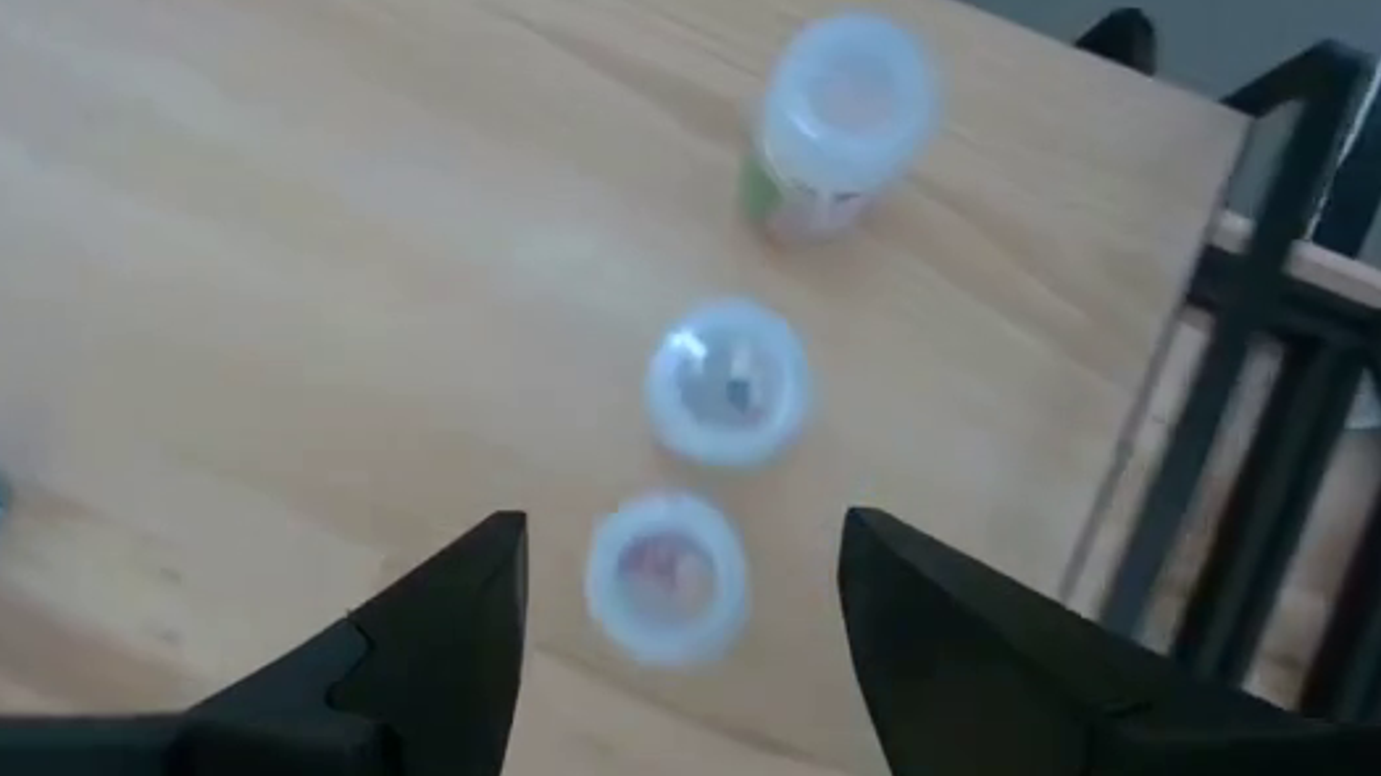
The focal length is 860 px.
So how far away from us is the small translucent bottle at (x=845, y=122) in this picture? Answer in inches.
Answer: The distance between the lens and the small translucent bottle at (x=845, y=122) is 6.6 inches.
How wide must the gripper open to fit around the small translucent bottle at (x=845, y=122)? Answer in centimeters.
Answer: The width across the small translucent bottle at (x=845, y=122) works out to 3.2 centimeters.
